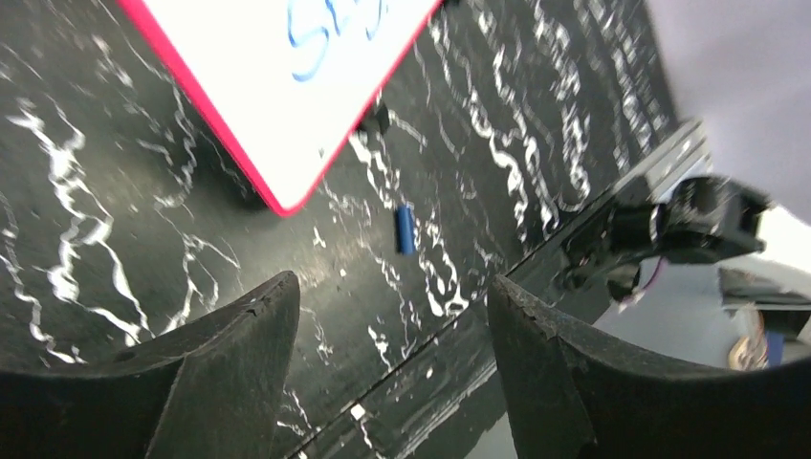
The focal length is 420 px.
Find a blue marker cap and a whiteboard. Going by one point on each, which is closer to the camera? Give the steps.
Blue marker cap: at (404, 210), depth ~ 36.0 cm
Whiteboard: at (279, 64), depth ~ 19.7 cm
Compare the depths: 19.7 < 36.0
Answer: whiteboard
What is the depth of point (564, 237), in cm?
48.2
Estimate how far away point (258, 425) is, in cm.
10.6
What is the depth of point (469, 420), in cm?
40.0
